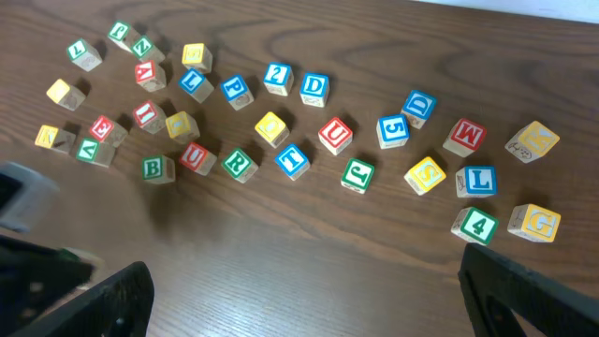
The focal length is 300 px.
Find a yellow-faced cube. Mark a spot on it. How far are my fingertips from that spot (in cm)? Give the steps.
Where the fingertips would meet: pixel (295, 278), depth ≈ 9.5 cm
Yellow-faced cube: pixel (425, 174), depth ≈ 33.3 cm
Forward = object depth - fingertip depth = 33.3 - 9.5 = 23.8 cm
Right of the fingertips ≈ 14.2 cm
Down from the fingertips ≈ -2.6 cm
Total distance = √(forward² + right² + down²) = √(23.8² + 14.2² + (-2.6)²) = 27.8 cm
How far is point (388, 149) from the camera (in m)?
0.377
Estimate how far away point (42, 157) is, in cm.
46.0
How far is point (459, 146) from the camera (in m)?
0.342
